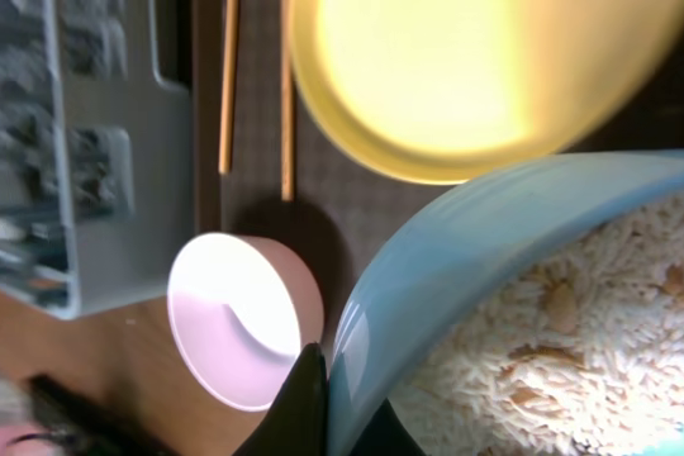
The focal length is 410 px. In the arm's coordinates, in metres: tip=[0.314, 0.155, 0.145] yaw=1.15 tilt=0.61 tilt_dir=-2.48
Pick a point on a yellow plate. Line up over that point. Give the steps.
Yellow plate: at (455, 86)
Going straight down, the gripper lands at: (475, 253)
Offset right in the picture: about -0.016 m
Offset up in the picture: about 0.089 m
Picture right, in the arm's axes = (cos(yaw), sin(yaw)) = (cos(1.15), sin(1.15)) = (0.408, 0.913)
Picture up, in the arm's axes = (-sin(yaw), cos(yaw)) = (-0.913, 0.408)
Move = offset right * picture right + offset up * picture up = -0.016 * (0.408, 0.913) + 0.089 * (-0.913, 0.408) = (-0.088, 0.022) m
New position = tip + move = (0.314, 0.155) + (-0.088, 0.022) = (0.226, 0.177) m
Length of the move = sqrt((-0.088)^2 + 0.022^2) = 0.091 m
Already lined up (within 0.02 m)? 0.091 >= 0.02, so no
